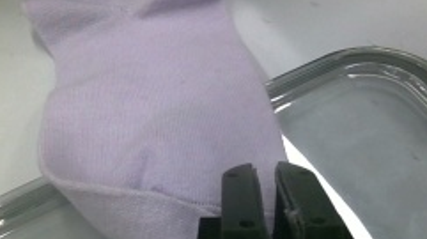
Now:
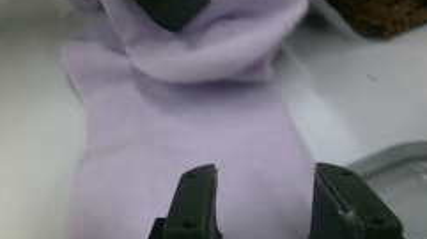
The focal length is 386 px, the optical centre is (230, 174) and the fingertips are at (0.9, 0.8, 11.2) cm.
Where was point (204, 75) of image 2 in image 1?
[158, 7]
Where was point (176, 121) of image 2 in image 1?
[136, 53]
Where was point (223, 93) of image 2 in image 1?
[179, 25]
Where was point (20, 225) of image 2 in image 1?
out of view
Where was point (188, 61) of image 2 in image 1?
out of view
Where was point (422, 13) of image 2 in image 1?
out of view
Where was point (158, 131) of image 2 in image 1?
[121, 63]
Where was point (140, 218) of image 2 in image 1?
[108, 133]
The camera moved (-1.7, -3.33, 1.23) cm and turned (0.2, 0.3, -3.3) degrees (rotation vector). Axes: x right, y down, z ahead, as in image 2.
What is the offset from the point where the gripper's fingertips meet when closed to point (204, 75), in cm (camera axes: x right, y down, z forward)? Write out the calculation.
Same point in image 1: (158, 7)
Lens distortion: small
With the camera's turn undone = (158, 7) rotated by (-0.2, -0.3, 3.3) degrees = (166, 5)
Disparity in y = 5 - 75 = -70 px
Pixels from centre = 5 - 174 = -169 px
Depth = (focal length * move down - pixels from centre * move ahead) / disparity = (386 * (-3.33) - (-169) * 1.23) / (-70) = (-1285.38 - (-207.87)) / (-70) = -1077.51 / (-70) = 15.4 cm
Right of the camera = (x - centre x) * depth / focal length = (204 - 230) * 15.4 / 386 = -1.0 cm
Down from the camera = (y - centre y) * depth / focal length = (75 - 174) * 15.4 / 386 = -3.9 cm
Offset = (right, down, depth) - fingertips = (-1.0, -3.9, 15.4) - (0.9, 0.8, 11.2) = (-1.9, -4.7, 4.2) cm
If I closed now, would that point be between the fingertips? no
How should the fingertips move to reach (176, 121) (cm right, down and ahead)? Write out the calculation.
Same point in image 1: (136, 53)
Lens distortion: small
With the camera's turn undone = (136, 53) rotated by (-0.2, -0.3, 3.3) degrees = (141, 49)
Disparity in y = 49 - 121 = -72 px
Pixels from centre = 49 - 174 = -125 px
Depth = (focal length * move down - pixels from centre * move ahead) / disparity = (386 * (-3.33) - (-125) * 1.23) / (-72) = (-1285.38 - (-153.75)) / (-72) = -1131.63 / (-72) = 15.7 cm
Right of the camera = (x - centre x) * depth / focal length = (176 - 230) * 15.7 / 386 = -2.2 cm
Down from the camera = (y - centre y) * depth / focal length = (121 - 174) * 15.7 / 386 = -2.2 cm
Offset = (right, down, depth) - fingertips = (-2.2, -2.2, 15.7) - (0.9, 0.8, 11.2) = (-3.1, -3.0, 4.5) cm
If I closed now, would that point be between the fingertips? no
